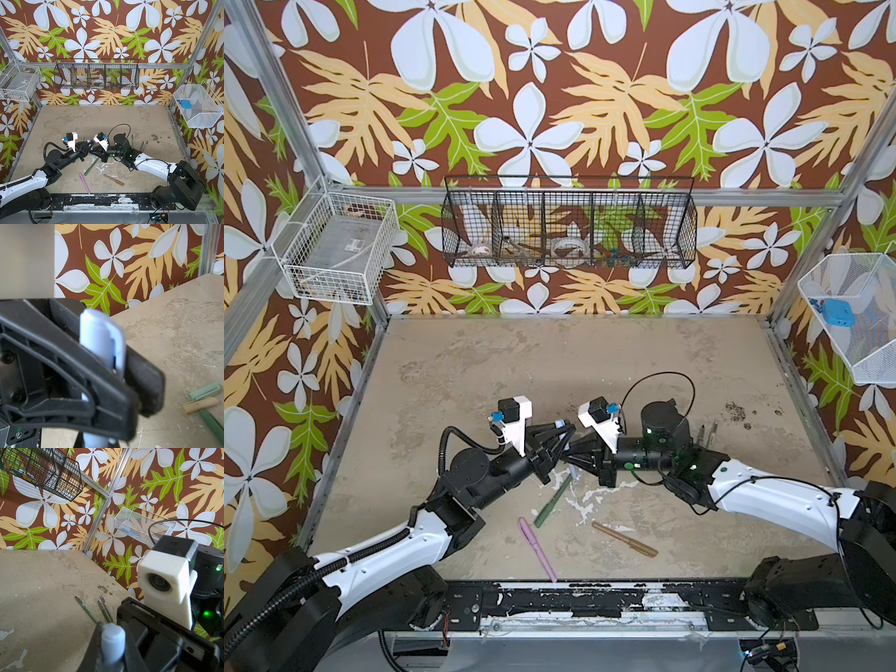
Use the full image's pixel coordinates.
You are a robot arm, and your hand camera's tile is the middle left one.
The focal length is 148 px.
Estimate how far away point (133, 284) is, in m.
0.605
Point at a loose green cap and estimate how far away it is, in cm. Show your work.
Position in the image: (205, 391)
Edges: (189, 399), (220, 385)
Size in pixels = sqrt((220 - 189)**2 + (399 - 385)**2) = 34 px
True size ~ 6.0 cm
Depth = focal length * true size / size in pixels = 148 * 6.0 / 34 = 26.1 cm
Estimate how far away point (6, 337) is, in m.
0.066
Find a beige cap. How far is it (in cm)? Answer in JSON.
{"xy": [200, 405], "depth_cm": 26.0}
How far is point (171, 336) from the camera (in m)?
0.412
